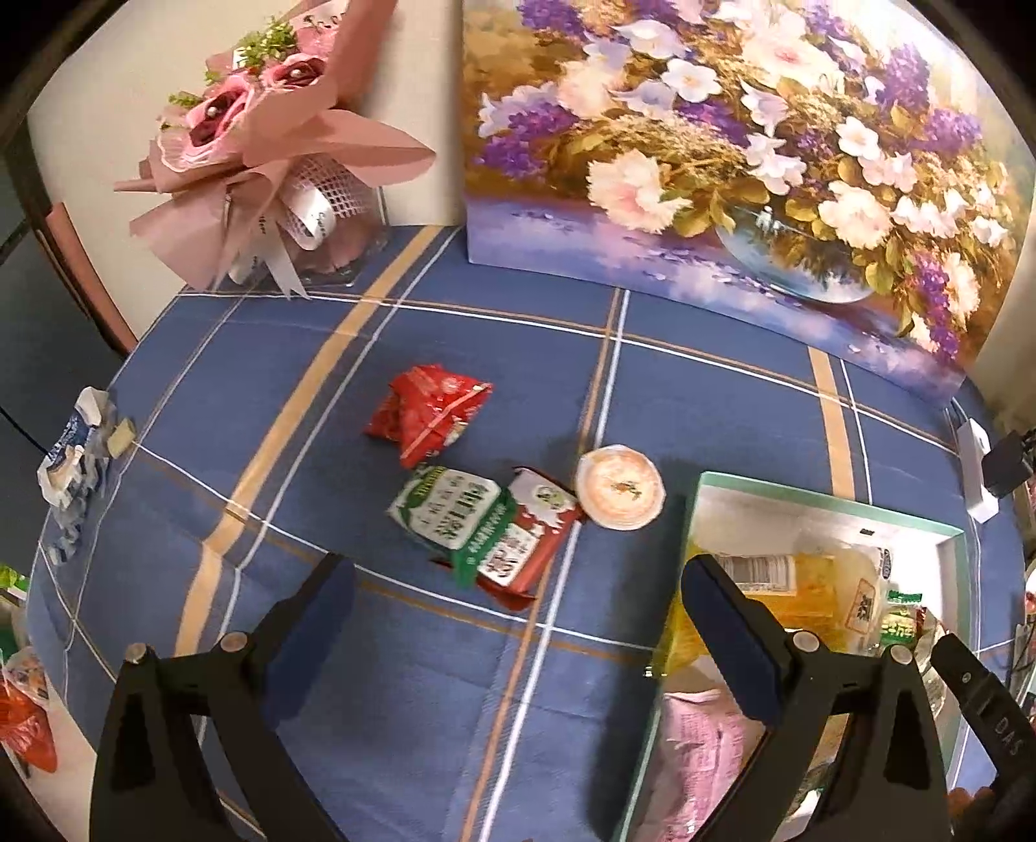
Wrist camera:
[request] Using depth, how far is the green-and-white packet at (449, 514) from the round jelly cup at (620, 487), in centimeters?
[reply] Approximately 8.9cm.
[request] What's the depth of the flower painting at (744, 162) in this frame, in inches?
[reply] Approximately 8.5in.
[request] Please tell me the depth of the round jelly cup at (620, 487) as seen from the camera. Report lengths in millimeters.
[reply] Approximately 203mm.
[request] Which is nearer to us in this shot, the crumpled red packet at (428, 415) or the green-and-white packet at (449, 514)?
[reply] The green-and-white packet.
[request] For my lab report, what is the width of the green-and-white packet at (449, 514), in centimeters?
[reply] Approximately 4.3cm.
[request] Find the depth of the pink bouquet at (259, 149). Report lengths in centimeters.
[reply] Approximately 17.5cm.
